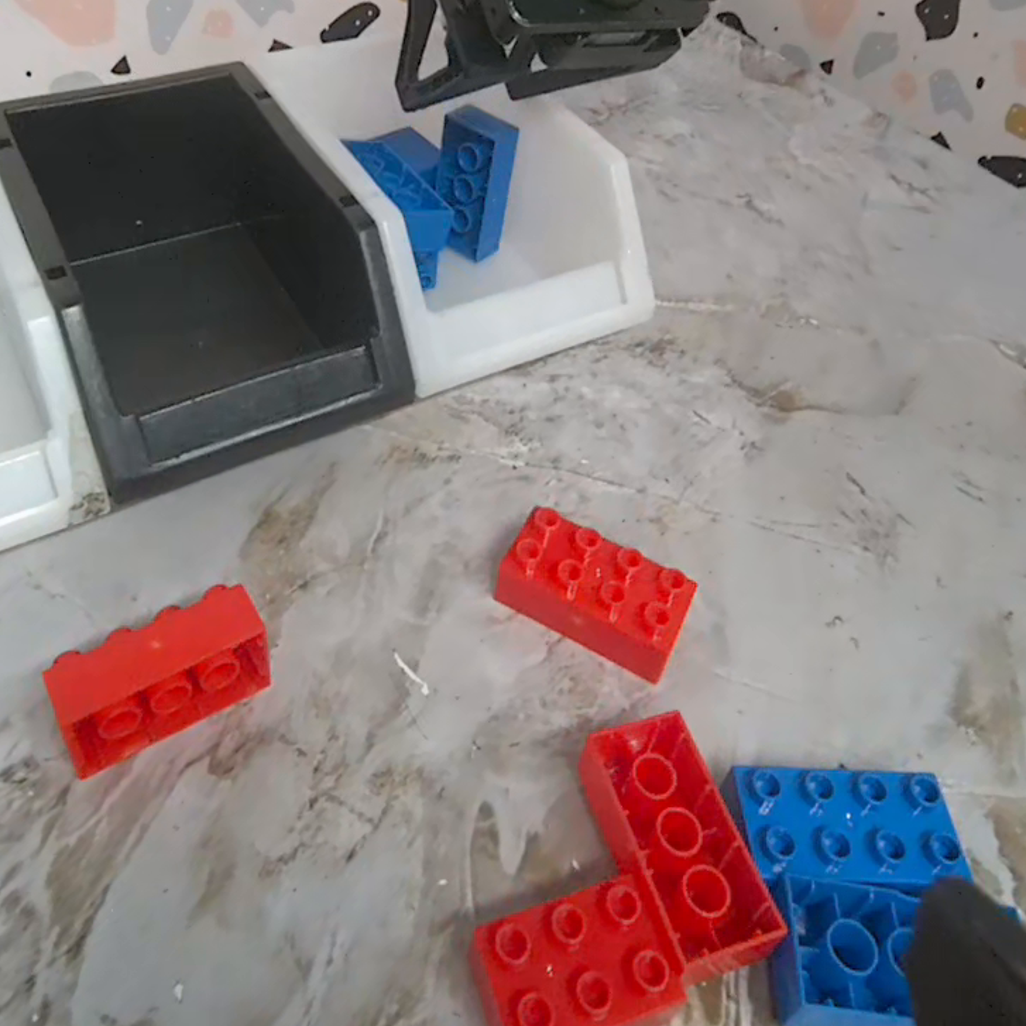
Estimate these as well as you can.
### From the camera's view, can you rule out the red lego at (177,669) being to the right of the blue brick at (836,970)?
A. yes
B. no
A.

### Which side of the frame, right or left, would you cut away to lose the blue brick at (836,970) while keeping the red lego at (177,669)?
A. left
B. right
B.

